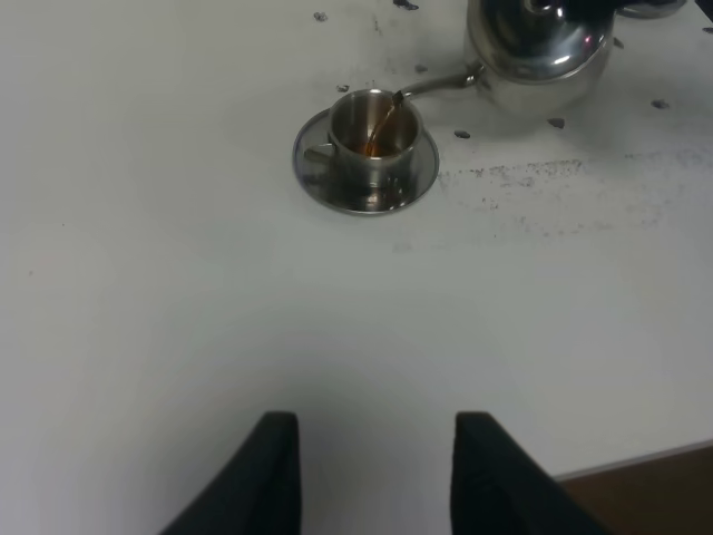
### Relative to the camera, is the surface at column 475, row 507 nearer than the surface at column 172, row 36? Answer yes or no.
Yes

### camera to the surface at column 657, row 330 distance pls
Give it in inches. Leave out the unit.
15.6

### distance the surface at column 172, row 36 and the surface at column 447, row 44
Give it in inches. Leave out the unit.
8.1

